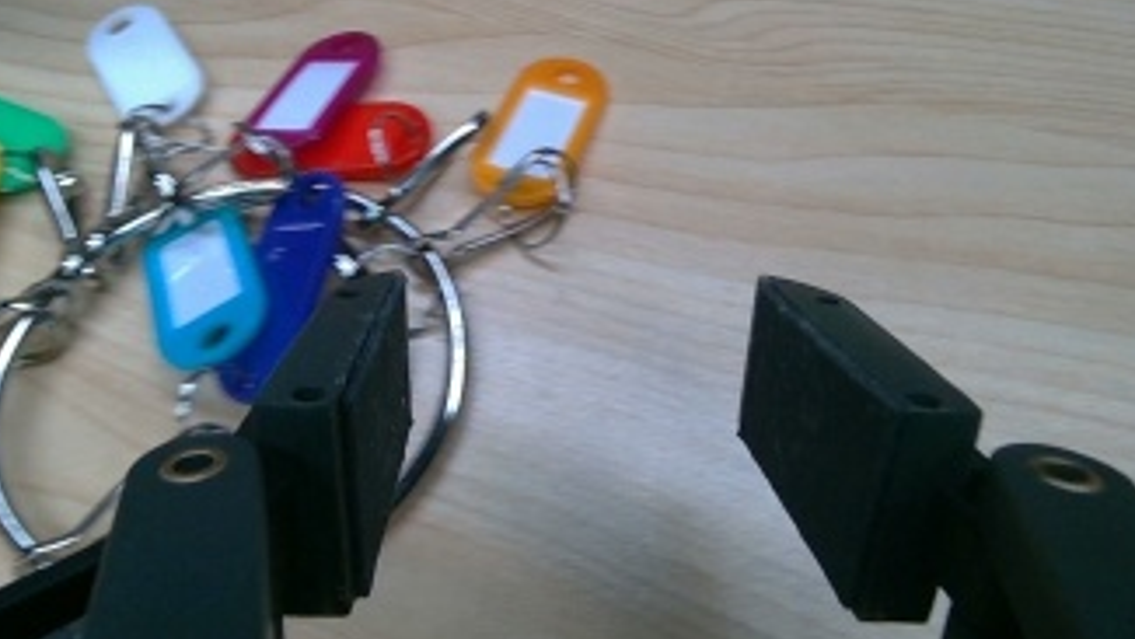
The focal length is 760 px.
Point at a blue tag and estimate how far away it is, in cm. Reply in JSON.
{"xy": [298, 239], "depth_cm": 14.9}
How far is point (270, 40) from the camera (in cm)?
19.5
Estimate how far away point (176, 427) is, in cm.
14.2
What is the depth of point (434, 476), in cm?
13.4
